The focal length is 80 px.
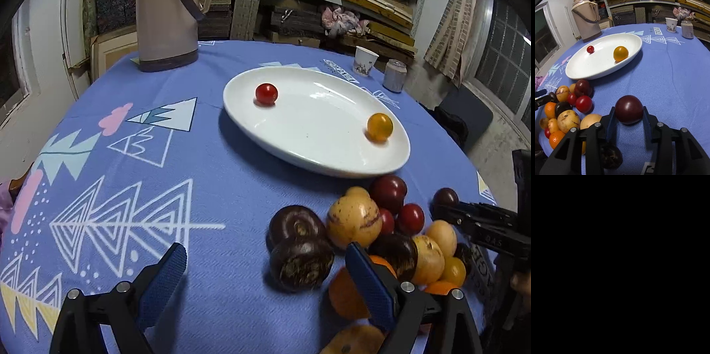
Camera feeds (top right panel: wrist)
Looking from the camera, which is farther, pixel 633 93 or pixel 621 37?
pixel 621 37

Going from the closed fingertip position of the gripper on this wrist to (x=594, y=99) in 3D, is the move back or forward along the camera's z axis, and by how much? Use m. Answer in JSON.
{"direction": "forward", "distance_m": 0.035}

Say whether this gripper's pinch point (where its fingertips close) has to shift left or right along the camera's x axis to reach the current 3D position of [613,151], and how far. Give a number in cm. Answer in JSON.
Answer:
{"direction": "left", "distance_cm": 2.4}

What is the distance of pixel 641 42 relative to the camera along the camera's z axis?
0.193m

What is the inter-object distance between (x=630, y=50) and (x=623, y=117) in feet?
0.655

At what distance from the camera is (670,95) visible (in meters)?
0.128

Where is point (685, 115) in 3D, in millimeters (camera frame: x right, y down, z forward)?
(100, 45, 98)

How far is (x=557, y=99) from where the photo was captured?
154mm

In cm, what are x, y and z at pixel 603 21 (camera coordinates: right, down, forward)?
(-35.9, -115.9, 107.4)

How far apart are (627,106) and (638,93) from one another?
52 mm

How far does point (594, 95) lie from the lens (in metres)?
0.169

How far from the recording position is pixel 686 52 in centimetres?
19.2

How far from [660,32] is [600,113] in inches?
17.67

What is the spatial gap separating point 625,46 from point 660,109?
0.230 metres

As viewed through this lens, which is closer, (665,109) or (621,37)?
(665,109)

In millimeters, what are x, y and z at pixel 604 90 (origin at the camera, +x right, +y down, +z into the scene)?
(-37, 7, 170)

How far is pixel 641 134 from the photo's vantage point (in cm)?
10.4

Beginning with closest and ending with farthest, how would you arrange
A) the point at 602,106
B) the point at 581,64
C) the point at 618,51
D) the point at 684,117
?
the point at 684,117 < the point at 602,106 < the point at 618,51 < the point at 581,64

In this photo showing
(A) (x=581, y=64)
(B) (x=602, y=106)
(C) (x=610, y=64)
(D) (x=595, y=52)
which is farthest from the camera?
(D) (x=595, y=52)

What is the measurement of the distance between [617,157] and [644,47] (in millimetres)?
289

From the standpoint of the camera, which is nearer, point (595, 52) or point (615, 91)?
point (615, 91)

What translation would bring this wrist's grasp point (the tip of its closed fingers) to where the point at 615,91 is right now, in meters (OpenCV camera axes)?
(-0.025, -0.030, 0.034)

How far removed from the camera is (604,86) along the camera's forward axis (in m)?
0.178

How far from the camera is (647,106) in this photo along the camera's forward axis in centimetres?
12.8

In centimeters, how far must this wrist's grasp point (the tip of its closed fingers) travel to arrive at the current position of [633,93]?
3.6

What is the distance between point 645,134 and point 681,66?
177 mm

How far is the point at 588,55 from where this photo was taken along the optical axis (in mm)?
288
